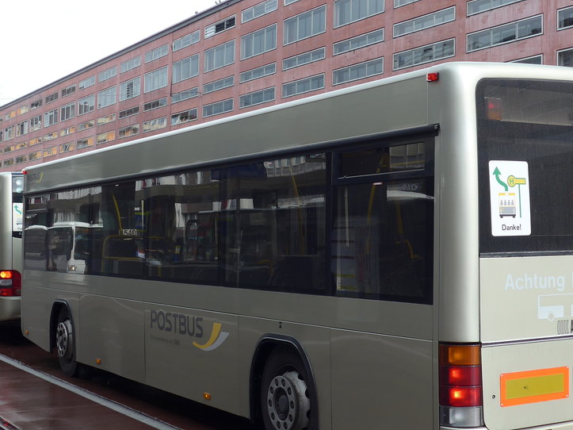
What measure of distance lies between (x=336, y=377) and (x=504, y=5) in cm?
4477

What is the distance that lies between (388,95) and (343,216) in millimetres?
874

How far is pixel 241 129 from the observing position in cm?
752

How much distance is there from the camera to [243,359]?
291 inches

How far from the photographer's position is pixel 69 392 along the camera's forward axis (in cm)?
1051

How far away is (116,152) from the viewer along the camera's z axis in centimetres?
1002

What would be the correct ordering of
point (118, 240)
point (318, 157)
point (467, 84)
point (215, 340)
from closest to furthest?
point (467, 84) < point (318, 157) < point (215, 340) < point (118, 240)

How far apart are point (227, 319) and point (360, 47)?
5225cm

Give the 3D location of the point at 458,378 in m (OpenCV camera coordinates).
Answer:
(0.99, 0.94, 5.23)

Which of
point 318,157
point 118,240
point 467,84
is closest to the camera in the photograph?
point 467,84

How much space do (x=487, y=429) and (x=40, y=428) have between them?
4.70 m

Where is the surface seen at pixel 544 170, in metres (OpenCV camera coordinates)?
(1.60, -0.28, 5.56)

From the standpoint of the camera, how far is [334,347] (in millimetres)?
6206

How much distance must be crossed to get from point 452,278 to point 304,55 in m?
59.4

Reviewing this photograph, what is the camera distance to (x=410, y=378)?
552 cm

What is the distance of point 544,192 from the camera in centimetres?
556

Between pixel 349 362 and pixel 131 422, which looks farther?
pixel 131 422

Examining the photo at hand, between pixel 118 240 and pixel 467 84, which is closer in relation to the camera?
pixel 467 84

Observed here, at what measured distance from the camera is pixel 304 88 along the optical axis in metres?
63.8

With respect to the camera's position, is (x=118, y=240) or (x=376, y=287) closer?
(x=376, y=287)

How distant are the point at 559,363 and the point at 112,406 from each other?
5385 millimetres

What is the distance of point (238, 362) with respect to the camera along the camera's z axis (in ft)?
24.5

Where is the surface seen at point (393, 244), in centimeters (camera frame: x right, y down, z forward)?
(67, 19, 567)
